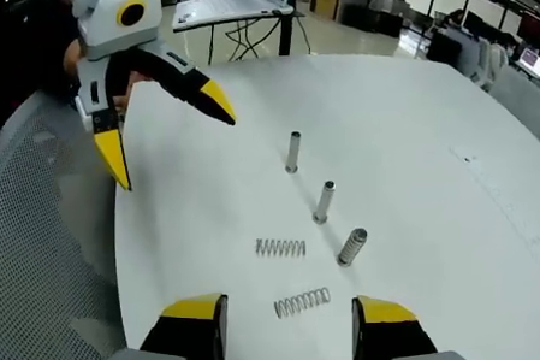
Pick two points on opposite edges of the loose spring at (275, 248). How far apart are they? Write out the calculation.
True span: about 5.4 cm
Endpoints: (255, 248), (306, 248)
Span in pixels = 306 - 255 = 51 px
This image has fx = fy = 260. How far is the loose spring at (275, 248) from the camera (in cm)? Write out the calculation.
Depth = focal length * true span / span in pixels = 260 * 5.4 / 51 = 27.5 cm
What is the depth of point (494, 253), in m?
0.272
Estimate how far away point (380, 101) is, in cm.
51.0
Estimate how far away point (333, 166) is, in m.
0.357
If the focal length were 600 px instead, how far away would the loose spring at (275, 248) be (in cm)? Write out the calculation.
Depth = focal length * true span / span in pixels = 600 * 5.4 / 51 = 63.5 cm
